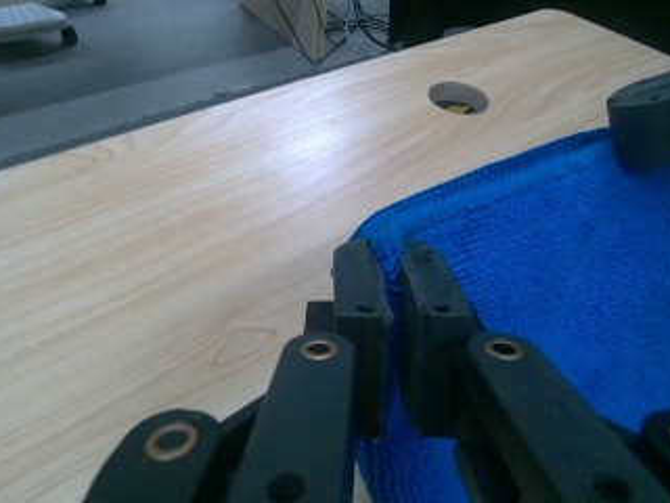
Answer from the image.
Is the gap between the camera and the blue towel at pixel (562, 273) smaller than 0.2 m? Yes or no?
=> yes
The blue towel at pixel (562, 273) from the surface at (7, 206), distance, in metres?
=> Around 0.280 m.
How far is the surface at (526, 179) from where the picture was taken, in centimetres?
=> That's 13.3 cm.
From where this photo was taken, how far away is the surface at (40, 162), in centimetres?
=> Estimated at 28.0 cm.
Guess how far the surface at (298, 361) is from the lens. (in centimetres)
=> Estimated at 6.8 cm.
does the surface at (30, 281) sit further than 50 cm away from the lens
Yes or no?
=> no
